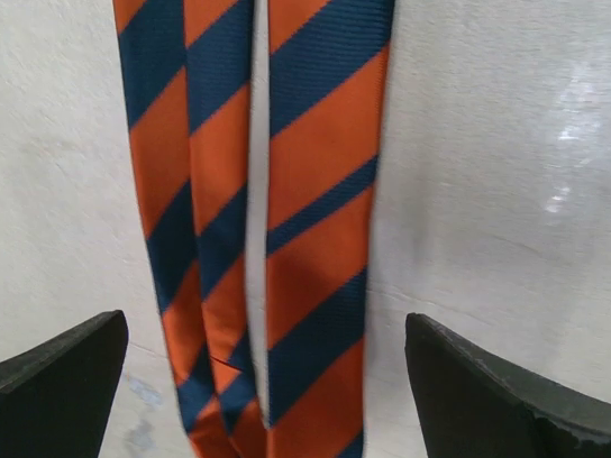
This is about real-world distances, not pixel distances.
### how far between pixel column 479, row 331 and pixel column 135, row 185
13.7 centimetres

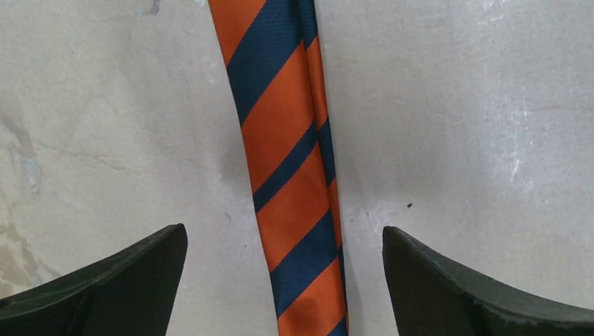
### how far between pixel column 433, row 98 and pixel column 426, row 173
3.4 centimetres

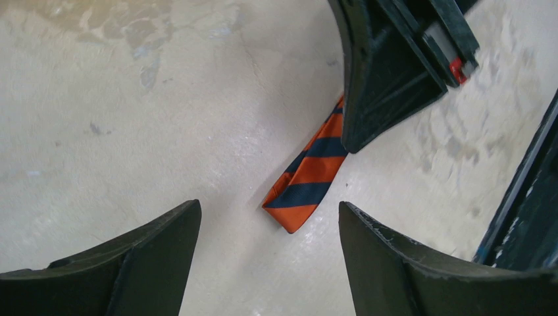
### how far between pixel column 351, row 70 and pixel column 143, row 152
17.9 centimetres

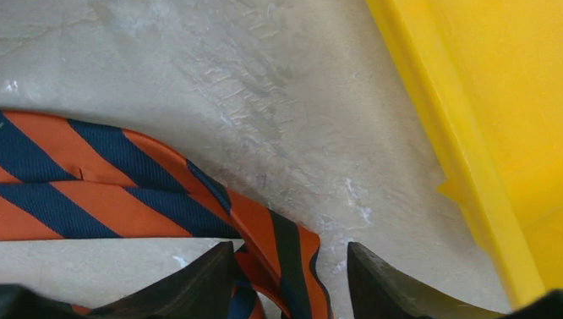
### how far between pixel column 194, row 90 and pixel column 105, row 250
9.6 centimetres

